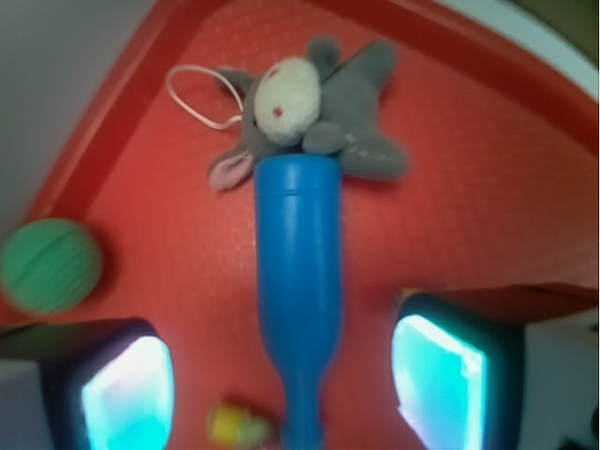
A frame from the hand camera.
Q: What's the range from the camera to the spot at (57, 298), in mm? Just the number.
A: 118
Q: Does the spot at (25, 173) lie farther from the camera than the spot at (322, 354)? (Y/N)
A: Y.
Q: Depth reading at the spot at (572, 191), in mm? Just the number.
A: 130
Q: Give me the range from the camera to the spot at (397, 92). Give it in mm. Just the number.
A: 141
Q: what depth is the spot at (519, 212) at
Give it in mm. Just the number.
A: 131
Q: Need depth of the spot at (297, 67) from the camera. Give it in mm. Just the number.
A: 107
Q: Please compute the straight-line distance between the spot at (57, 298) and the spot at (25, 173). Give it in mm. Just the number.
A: 82
